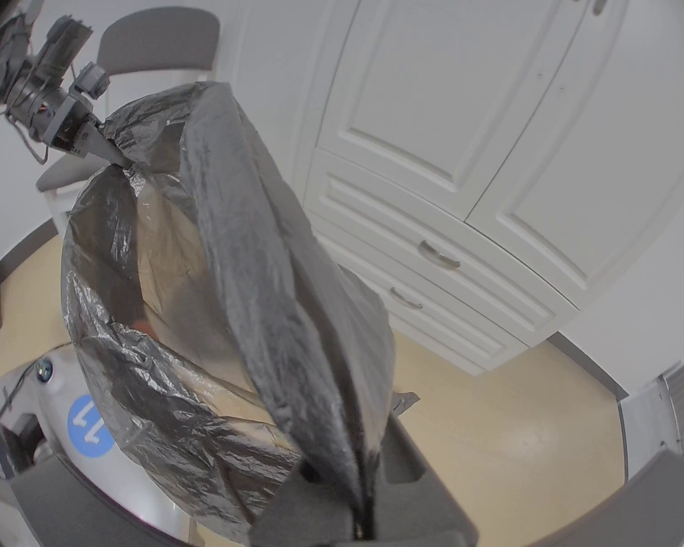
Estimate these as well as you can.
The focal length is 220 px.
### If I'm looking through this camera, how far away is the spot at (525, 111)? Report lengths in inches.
10.4 in.

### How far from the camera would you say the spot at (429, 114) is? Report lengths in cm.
35.9 cm.

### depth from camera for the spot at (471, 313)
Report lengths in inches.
21.4 in.

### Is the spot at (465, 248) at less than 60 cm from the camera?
Yes.

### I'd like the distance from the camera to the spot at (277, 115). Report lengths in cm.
50.8 cm.

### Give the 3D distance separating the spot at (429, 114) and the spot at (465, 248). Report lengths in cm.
30.2 cm.

